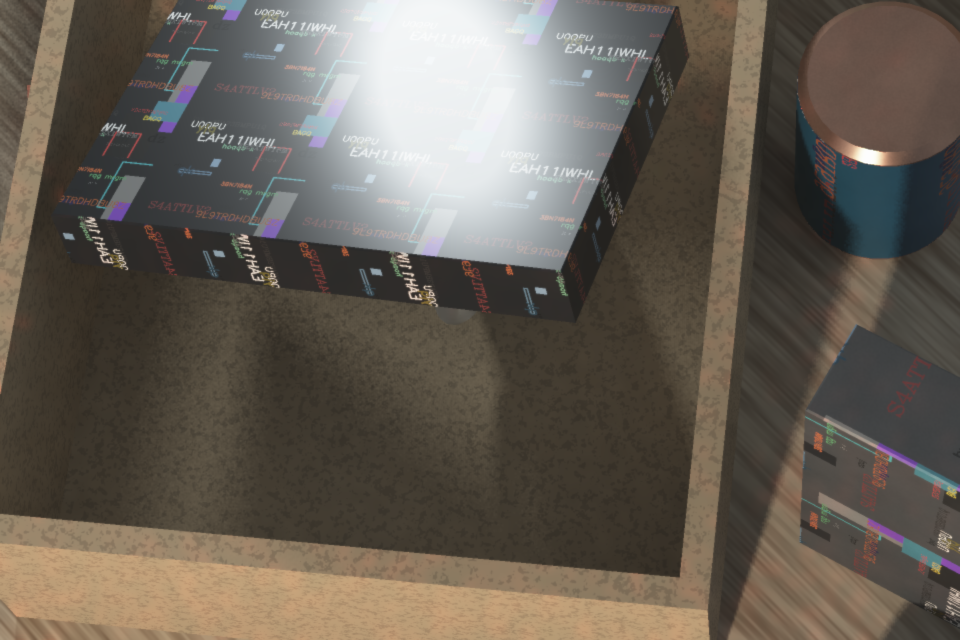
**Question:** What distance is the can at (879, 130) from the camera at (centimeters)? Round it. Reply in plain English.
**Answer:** Along the camera's viewing axis, the can at (879, 130) is 117 cm out.

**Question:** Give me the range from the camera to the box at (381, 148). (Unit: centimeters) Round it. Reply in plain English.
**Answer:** From the viewpoint of this photo, the box at (381, 148) is 115 cm away.

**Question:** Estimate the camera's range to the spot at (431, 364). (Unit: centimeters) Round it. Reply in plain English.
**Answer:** Relative to the camera, the spot at (431, 364) sits at a depth of 127 cm.

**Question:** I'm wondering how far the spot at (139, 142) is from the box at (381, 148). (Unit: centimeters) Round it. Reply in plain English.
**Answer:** The Euclidean distance from the box at (381, 148) to the spot at (139, 142) measures 11 cm.

